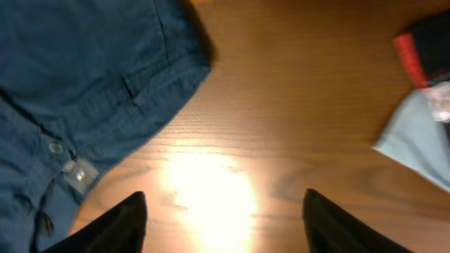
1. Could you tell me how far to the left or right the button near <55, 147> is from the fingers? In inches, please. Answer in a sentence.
Laterally, the button near <55, 147> lies away from the gripper tips by 8.1 inches to the left.
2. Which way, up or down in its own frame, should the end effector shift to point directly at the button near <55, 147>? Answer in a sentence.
In the tool frame, pointing straight at the button near <55, 147> requires the gripper to move down.
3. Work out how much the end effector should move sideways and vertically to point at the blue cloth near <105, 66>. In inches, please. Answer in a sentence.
For a straight-on approach to the blue cloth near <105, 66>, shift the end effector 5.1 inches to the left and 1.1 inches up.
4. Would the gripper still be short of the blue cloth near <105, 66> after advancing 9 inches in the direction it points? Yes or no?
No
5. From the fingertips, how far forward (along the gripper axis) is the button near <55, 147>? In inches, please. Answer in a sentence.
For the fingertips to be even with the button near <55, 147>, the arm must advance 6.6 inches.
